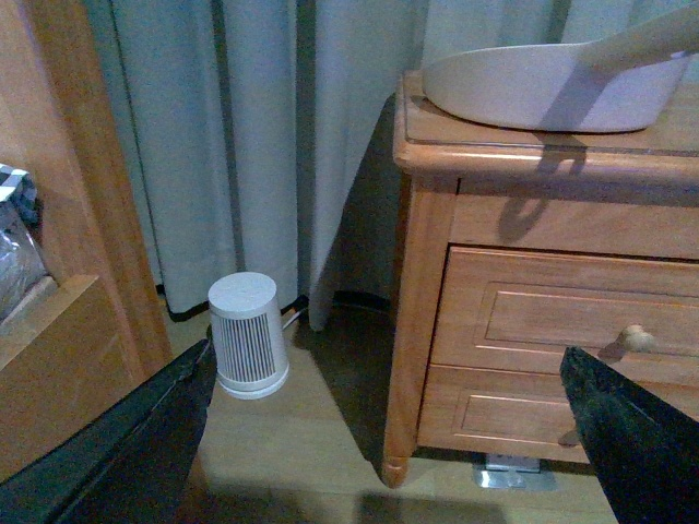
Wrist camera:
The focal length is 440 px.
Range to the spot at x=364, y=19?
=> Estimated at 0.666 meters.
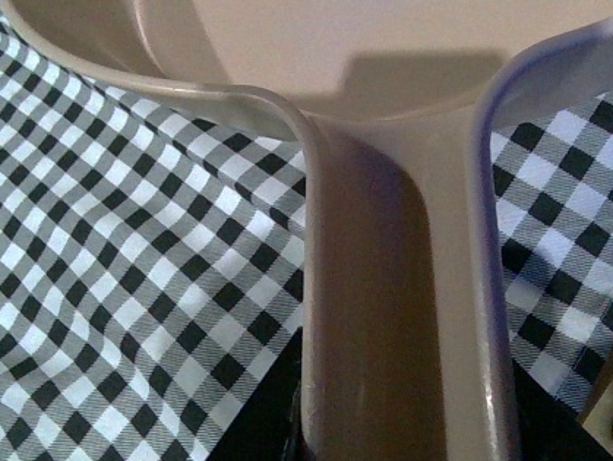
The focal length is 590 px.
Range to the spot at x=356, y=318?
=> Estimated at 0.089 meters.
